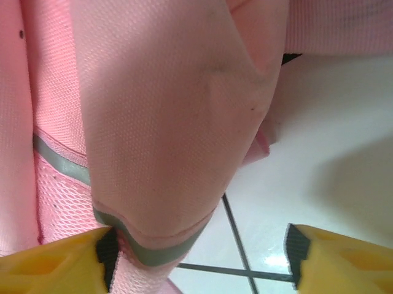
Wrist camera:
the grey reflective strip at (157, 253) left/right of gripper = left
